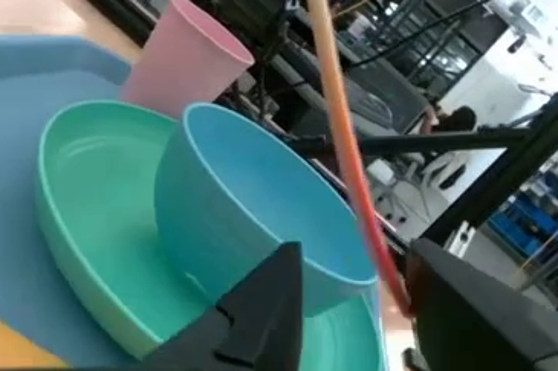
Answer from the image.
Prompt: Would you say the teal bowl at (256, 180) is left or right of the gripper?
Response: Left

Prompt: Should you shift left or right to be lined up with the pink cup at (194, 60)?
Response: Left

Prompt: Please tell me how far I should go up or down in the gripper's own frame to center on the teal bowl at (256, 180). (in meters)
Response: Down 0.076 m

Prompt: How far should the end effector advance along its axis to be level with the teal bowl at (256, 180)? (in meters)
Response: 0.242 m

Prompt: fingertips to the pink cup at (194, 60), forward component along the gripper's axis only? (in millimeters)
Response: 288 mm

